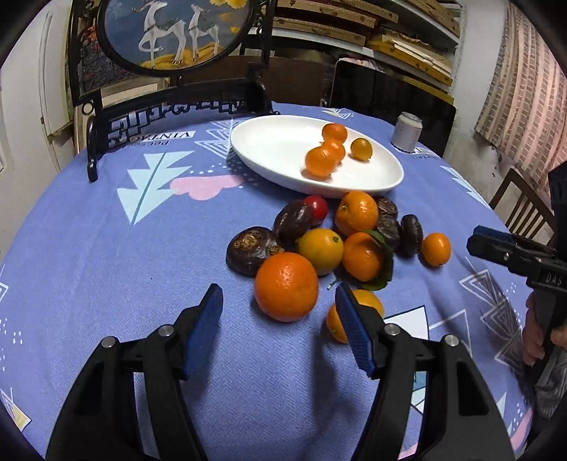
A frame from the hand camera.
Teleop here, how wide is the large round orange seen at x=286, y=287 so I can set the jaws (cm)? 4.1 centimetres
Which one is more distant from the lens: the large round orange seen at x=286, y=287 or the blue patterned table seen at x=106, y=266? the blue patterned table
